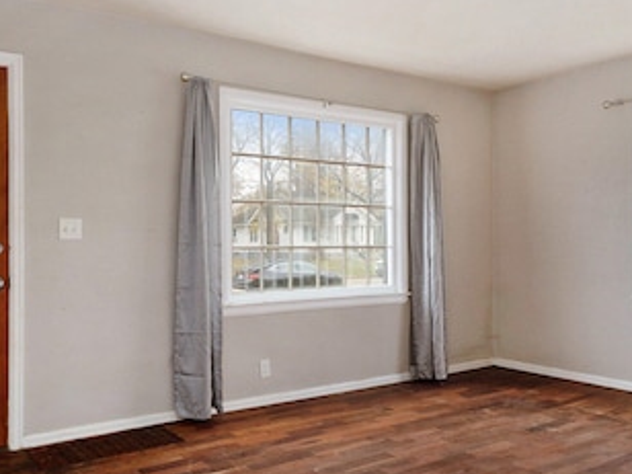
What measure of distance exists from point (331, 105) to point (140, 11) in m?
1.53

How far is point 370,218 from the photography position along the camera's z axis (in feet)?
16.4

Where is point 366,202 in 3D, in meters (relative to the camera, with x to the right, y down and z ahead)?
(0.39, -0.27, 4.96)

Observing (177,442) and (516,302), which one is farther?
(516,302)

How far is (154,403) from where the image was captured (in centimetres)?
382

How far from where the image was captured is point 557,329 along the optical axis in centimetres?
518

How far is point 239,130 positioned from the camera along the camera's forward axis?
14.0 ft

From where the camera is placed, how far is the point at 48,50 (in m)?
3.48

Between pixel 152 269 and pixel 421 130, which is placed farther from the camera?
pixel 421 130

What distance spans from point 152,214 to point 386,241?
200 cm

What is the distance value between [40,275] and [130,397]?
2.96ft

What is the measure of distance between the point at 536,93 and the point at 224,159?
110 inches

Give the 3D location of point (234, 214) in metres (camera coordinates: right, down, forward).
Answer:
(-0.55, -0.15, 4.24)

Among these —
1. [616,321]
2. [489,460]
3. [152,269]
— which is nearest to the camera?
[489,460]

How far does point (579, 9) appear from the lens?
3766 millimetres

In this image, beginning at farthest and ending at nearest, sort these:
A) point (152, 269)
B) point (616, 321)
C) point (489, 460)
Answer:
point (616, 321) > point (152, 269) > point (489, 460)

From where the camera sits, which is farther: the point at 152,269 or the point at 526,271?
the point at 526,271

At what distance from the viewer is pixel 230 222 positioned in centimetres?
419

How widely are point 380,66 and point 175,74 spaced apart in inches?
66.2

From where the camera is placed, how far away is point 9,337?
10.9ft

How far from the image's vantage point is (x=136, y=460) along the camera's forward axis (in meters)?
3.18

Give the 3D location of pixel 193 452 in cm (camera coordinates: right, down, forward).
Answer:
(-65, 115, 331)

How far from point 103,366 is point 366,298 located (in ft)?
6.60
